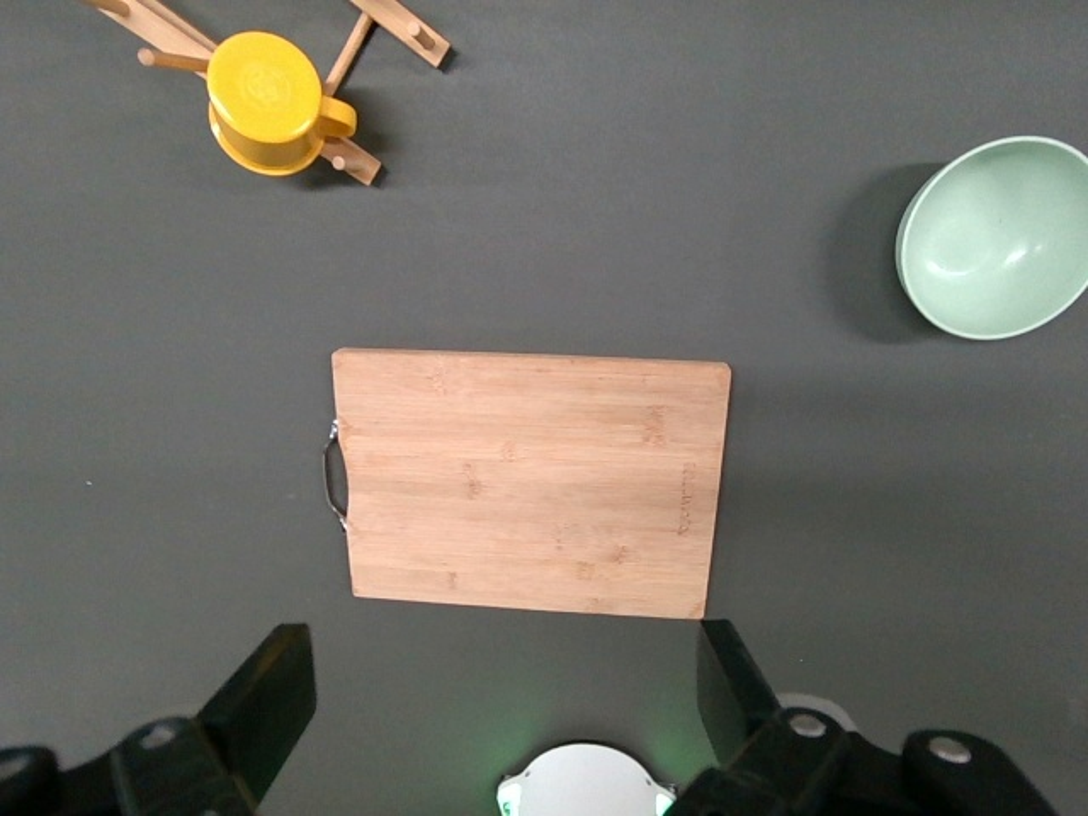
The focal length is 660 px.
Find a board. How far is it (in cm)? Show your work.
Pixel: (519, 480)
Edges: (348, 475), (718, 491)
Span in the image = sqrt((718 - 348)**2 + (491 - 475)**2) = 370 px
True span ~ 32.4 cm
Depth = focal length * true span / span in the image = 660 * 32.4 / 370 = 57.8 cm
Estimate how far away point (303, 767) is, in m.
0.703
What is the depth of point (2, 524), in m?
0.639
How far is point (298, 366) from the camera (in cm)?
56.8
